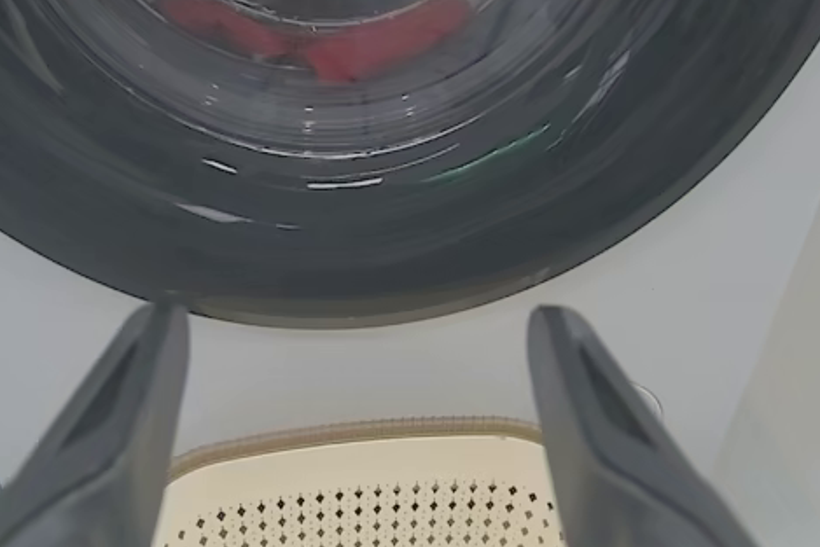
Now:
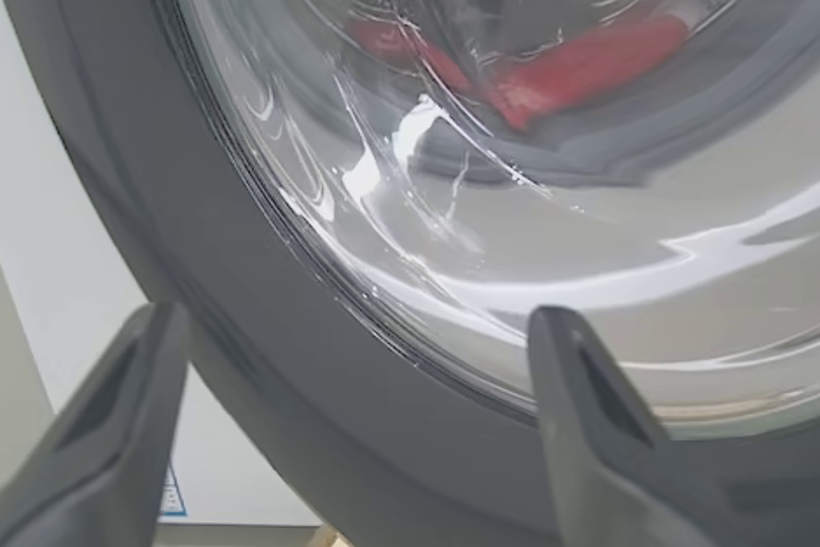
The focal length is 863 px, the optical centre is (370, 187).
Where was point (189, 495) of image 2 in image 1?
[9, 477]
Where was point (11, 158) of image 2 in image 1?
out of view
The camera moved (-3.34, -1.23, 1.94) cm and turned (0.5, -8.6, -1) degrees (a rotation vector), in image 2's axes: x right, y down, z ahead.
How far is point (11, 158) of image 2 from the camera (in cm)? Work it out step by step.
In image 1: out of view, so can't triangulate
Depth: about 42.0 cm
